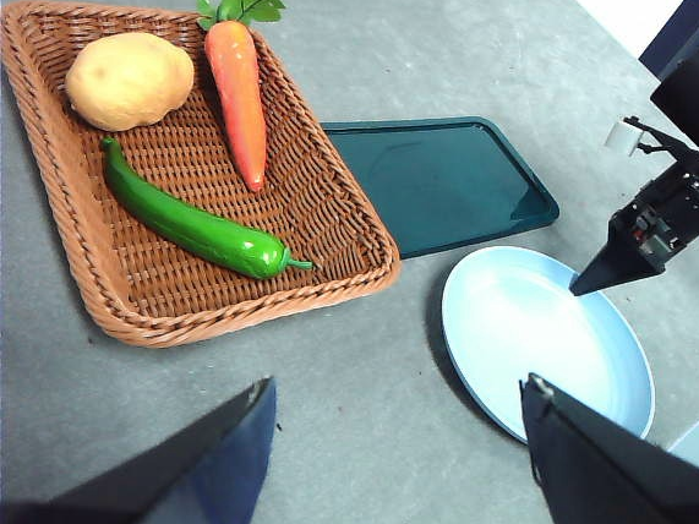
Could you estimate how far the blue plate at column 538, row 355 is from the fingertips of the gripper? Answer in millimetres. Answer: Roughly 361 mm.
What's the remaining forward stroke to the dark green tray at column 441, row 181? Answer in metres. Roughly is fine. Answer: The dark green tray at column 441, row 181: 0.45 m.
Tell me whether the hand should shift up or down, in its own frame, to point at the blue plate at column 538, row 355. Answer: For pointing at the blue plate at column 538, row 355, the required vertical shift in gripper coordinates is down.
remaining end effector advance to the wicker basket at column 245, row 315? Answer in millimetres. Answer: Approx. 171 mm.
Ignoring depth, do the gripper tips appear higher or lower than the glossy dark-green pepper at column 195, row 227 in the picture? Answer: The gripper tips are lower in the picture.
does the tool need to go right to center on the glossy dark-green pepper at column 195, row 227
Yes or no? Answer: No
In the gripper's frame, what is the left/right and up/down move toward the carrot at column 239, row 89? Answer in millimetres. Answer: To line the gripper up with the carrot at column 239, row 89 in its own frame, it should move 125 mm to the left and 59 mm up.
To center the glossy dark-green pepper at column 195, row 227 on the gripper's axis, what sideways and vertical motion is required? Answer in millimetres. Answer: You'd move 133 mm to the left and 22 mm down.
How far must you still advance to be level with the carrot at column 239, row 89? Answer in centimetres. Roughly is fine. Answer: 34 cm from the fingertips.
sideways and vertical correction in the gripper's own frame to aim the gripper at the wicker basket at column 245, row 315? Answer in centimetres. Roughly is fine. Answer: To center the wicker basket at column 245, row 315 on the tool axis, the gripper moves 9 cm to the left and 6 cm down.
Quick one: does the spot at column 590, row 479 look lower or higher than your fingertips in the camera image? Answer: In the camera image, the spot at column 590, row 479 appears lower than the fingertips.
